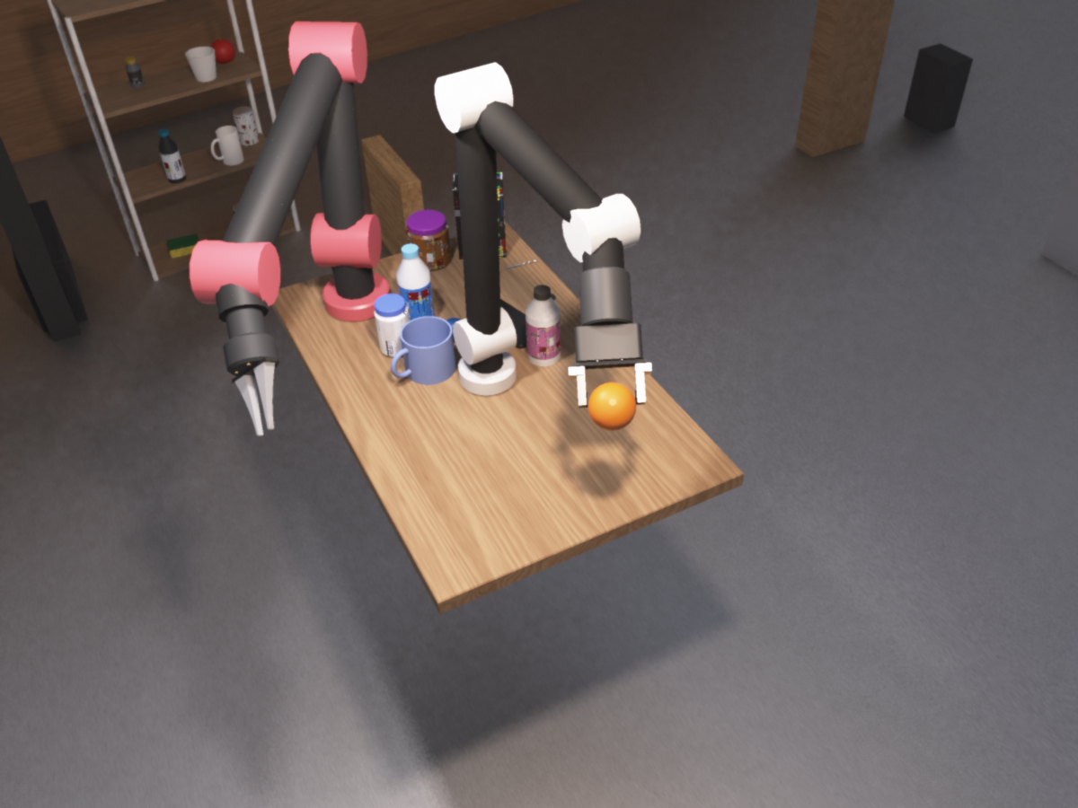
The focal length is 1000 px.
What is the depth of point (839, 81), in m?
3.809
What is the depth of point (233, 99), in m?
4.511
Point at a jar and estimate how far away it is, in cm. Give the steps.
Position in the image: (429, 237)
Opposite edges: (424, 210), (432, 269)
Size in the image = sqrt((432 - 424)^2 + (269 - 210)^2) = 60 px
True size ≈ 12.0 cm
Distance from the camera = focal length * true size / size in the image = 1000 * 12.0 / 60 = 200.0 cm
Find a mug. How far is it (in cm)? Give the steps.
Position in the image: (429, 358)
Opposite edges: (418, 382), (437, 317)
Size in the image = sqrt((437 - 418)^2 + (382 - 317)^2) = 68 px
True size ≈ 12.6 cm
Distance from the camera = focal length * true size / size in the image = 1000 * 12.6 / 68 = 185.3 cm
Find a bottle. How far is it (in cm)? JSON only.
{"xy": [543, 328], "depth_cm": 176.0}
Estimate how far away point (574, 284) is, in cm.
338.9
